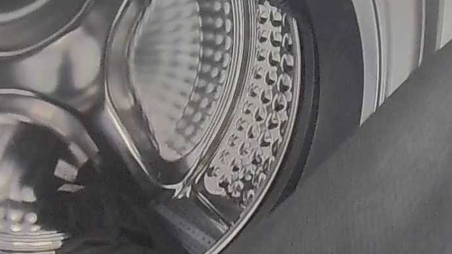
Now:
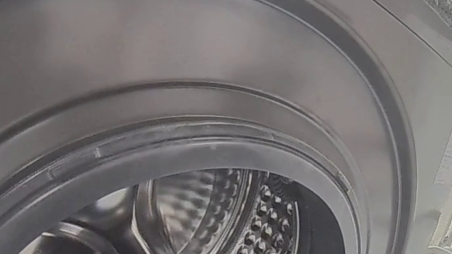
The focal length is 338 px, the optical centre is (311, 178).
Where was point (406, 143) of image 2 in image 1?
out of view
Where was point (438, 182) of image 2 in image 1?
out of view
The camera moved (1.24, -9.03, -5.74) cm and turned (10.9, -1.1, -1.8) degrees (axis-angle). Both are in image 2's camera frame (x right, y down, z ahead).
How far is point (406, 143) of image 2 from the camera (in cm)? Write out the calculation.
Same point in image 1: out of view, so can't triangulate
Estimated depth ≈ 27.2 cm
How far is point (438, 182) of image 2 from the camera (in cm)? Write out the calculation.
Same point in image 1: out of view, so can't triangulate
Estimated depth ≈ 35.0 cm
